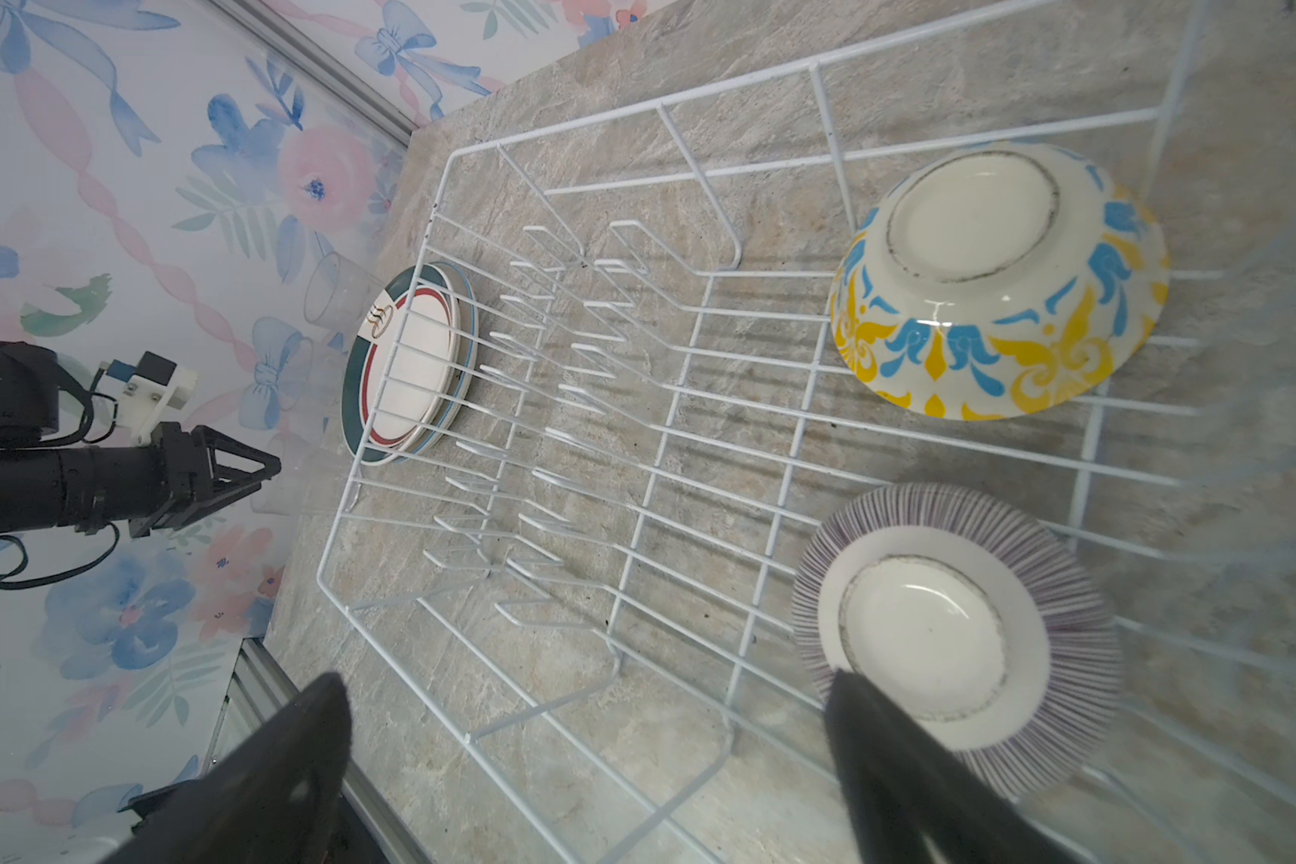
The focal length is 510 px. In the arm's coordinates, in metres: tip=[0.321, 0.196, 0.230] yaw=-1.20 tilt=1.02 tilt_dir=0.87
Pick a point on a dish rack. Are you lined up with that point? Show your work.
Dish rack: pixel (589, 538)
Spot straight below the gripper: (813, 660)
Gap right in the picture: about -0.149 m
Gap up in the picture: about 0.067 m
Picture right, in the arm's axes = (cos(yaw), sin(yaw)) = (cos(-1.20), sin(-1.20)) = (0.362, -0.932)
Picture up, in the arm's axes = (-sin(yaw), cos(yaw)) = (0.932, 0.362)
Move = gap right * picture right + gap up * picture up = -0.149 * (0.362, -0.932) + 0.067 * (0.932, 0.362) = (0.009, 0.163) m
Target = tip + move = (0.321, 0.196) + (0.009, 0.163) = (0.330, 0.359) m
Length of the move = sqrt(0.009^2 + 0.163^2) = 0.163 m
Lined up (within 0.02 m)? 0.163 >= 0.02, so no
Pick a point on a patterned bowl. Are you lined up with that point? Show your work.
Patterned bowl: pixel (1001, 287)
Spot straight below the gripper: (813, 660)
Gap right in the picture: about 0.092 m
Gap up in the picture: about 0.120 m
Picture right, in the arm's axes = (cos(yaw), sin(yaw)) = (cos(-1.20), sin(-1.20)) = (0.362, -0.932)
Picture up, in the arm's axes = (-sin(yaw), cos(yaw)) = (0.932, 0.362)
Move = gap right * picture right + gap up * picture up = 0.092 * (0.362, -0.932) + 0.120 * (0.932, 0.362) = (0.145, -0.042) m
Target = tip + move = (0.321, 0.196) + (0.145, -0.042) = (0.466, 0.154) m
Length of the move = sqrt(0.145^2 + (-0.042)^2) = 0.151 m
Lined up (within 0.02 m)? 0.151 >= 0.02, so no
